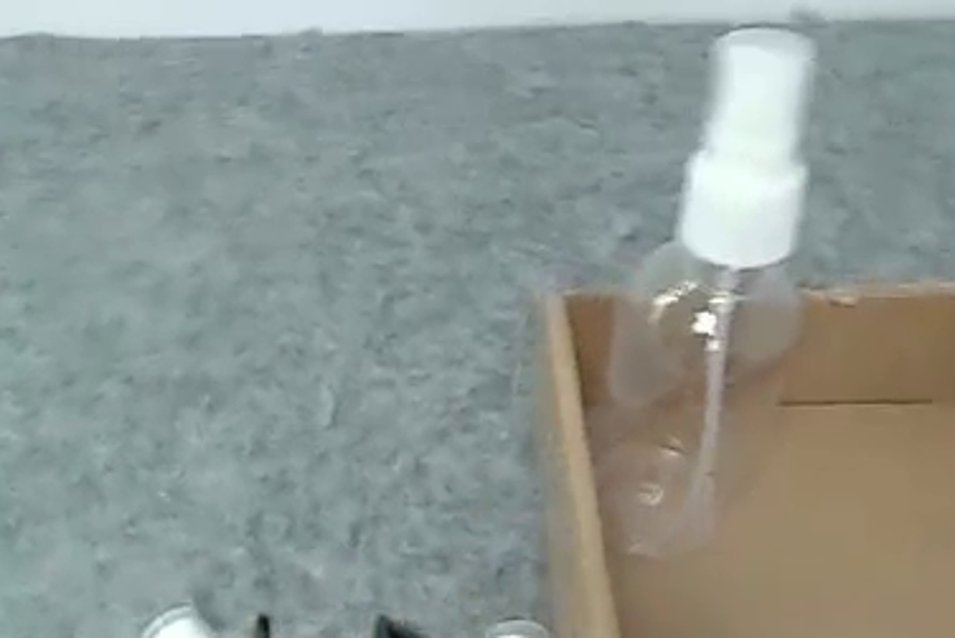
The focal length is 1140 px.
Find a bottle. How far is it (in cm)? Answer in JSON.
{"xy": [704, 316], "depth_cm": 28.7}
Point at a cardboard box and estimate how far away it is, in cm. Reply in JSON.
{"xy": [953, 588], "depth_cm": 34.1}
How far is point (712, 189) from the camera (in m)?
0.26
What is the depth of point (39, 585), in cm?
33.3
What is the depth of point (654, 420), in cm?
33.5
